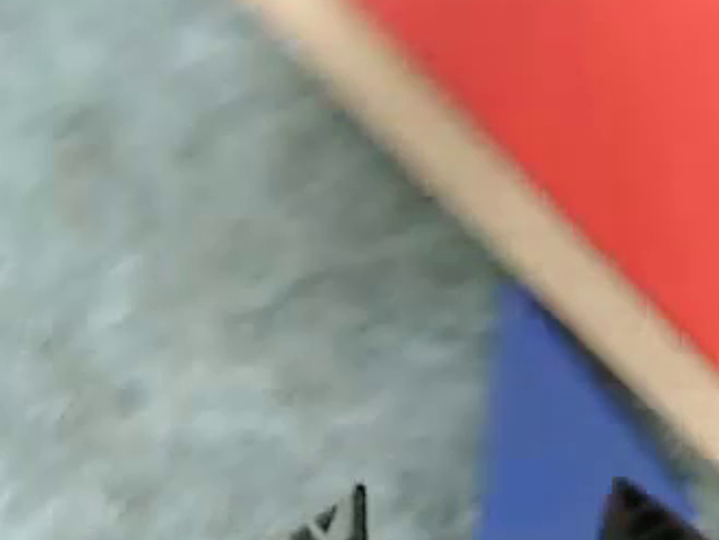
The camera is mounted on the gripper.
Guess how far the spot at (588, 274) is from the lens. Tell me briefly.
141 mm or so.
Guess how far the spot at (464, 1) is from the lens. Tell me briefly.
137 mm or so.
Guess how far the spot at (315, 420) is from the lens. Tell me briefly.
162 mm or so.
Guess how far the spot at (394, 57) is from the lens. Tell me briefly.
141 mm or so.
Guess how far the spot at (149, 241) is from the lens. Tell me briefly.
164 mm or so.
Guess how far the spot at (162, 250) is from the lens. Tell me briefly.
164 mm or so.
